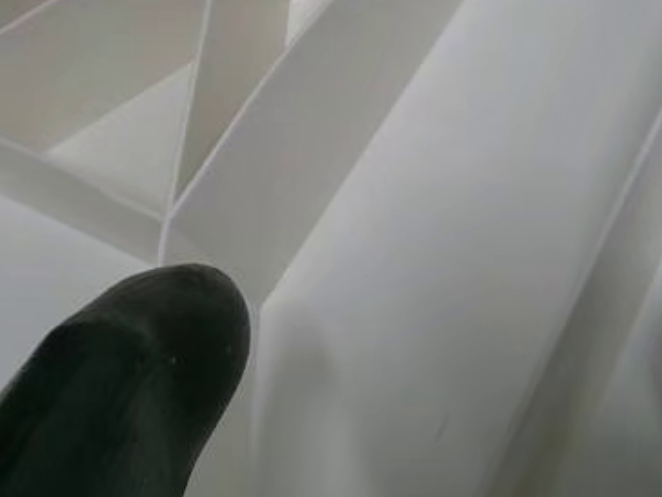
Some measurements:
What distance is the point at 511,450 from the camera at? Depth: 0.115 meters.
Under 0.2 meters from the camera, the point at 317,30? Yes.
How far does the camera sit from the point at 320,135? Somewhere near 0.148 meters.
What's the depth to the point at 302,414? It's roughly 0.130 meters from the lens.
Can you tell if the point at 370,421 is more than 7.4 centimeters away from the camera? Yes.
